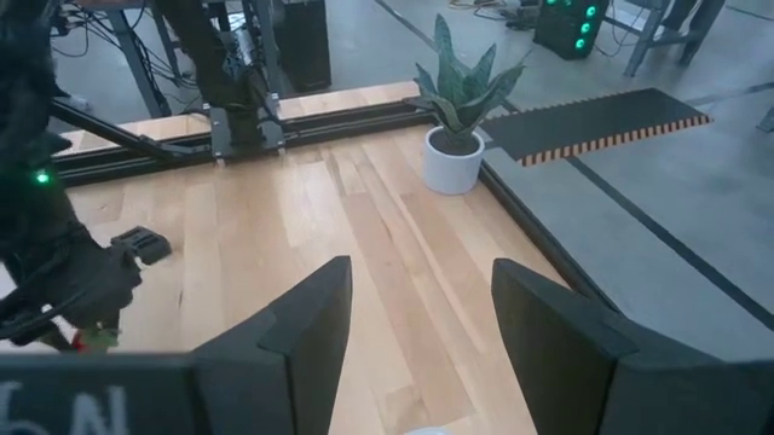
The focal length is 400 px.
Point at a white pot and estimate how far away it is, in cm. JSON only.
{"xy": [450, 170], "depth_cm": 62.2}
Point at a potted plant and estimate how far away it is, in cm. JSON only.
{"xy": [466, 96], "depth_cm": 55.6}
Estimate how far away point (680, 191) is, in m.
2.066
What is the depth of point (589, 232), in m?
1.832
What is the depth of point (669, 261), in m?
1.709
